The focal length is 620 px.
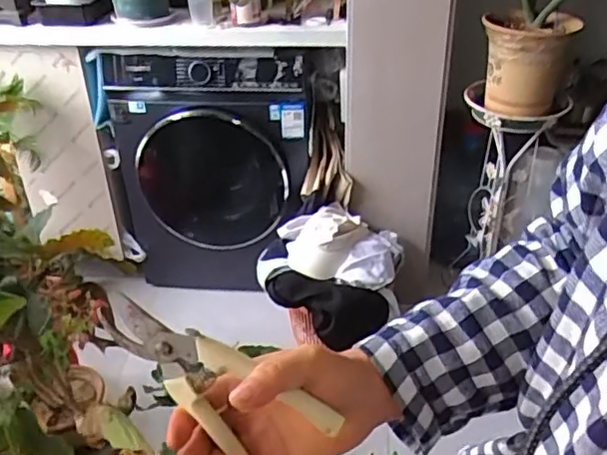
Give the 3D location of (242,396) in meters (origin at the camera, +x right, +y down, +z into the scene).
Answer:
(-0.036, 0.099, 0.366)

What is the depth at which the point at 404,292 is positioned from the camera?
2.052 meters

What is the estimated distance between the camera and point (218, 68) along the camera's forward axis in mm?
1753

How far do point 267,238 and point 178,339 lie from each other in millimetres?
1619

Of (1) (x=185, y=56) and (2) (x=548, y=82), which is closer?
(2) (x=548, y=82)

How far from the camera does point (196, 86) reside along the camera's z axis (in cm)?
178.6

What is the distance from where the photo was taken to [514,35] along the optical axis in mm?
1482

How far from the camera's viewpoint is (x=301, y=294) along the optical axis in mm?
1645

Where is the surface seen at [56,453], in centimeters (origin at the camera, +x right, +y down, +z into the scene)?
(-39.5, 36.2, 100.2)

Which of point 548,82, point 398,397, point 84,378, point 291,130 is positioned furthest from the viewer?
point 291,130

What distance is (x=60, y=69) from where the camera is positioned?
5.873ft

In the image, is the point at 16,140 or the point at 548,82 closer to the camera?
the point at 548,82

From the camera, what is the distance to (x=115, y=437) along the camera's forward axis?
17.84 inches

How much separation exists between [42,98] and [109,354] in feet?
2.691

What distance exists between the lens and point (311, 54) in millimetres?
1743

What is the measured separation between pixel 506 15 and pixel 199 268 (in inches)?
48.93

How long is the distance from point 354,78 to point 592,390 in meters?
1.571

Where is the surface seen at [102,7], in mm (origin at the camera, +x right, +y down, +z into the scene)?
(-552, -604, 1716)

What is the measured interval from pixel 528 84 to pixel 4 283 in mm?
1234

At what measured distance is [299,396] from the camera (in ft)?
1.274

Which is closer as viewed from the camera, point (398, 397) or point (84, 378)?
point (398, 397)

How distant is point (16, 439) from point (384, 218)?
1.304 m

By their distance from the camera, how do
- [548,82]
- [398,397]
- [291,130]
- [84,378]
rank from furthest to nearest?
1. [291,130]
2. [84,378]
3. [548,82]
4. [398,397]
